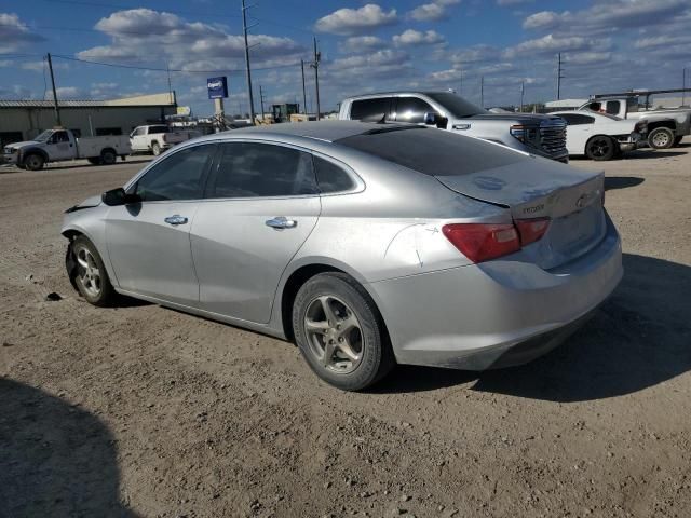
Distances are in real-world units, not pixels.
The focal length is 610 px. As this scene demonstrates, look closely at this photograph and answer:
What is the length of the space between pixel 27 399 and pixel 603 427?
3.37m

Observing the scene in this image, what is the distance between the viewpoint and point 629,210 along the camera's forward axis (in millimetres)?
8875

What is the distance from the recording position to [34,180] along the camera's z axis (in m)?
21.6

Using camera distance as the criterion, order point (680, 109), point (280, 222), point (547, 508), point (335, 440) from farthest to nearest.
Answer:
point (680, 109)
point (280, 222)
point (335, 440)
point (547, 508)

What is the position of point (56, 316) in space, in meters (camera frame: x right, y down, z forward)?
(-2.56, 0.51, 5.39)

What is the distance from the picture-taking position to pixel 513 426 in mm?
3217

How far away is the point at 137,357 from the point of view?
439 cm

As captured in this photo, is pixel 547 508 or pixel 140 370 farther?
pixel 140 370

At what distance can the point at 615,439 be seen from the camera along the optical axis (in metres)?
3.04

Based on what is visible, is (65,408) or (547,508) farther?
(65,408)

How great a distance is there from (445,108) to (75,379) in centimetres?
879

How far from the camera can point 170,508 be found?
270 centimetres

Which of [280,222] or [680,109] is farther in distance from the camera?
[680,109]

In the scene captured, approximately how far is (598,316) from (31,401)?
156 inches

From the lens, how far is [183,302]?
15.0 ft

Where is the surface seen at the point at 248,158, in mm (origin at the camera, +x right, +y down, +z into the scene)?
(-664, -693, 4176)

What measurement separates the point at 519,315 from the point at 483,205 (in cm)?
59

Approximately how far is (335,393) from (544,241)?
151 cm

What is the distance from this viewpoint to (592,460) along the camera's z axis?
9.47ft

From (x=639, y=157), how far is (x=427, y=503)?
17.9 meters

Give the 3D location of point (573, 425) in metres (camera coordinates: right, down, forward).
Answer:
(1.19, 0.87, 3.18)

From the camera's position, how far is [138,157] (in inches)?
1537

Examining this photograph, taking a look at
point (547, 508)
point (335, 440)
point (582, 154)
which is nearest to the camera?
point (547, 508)
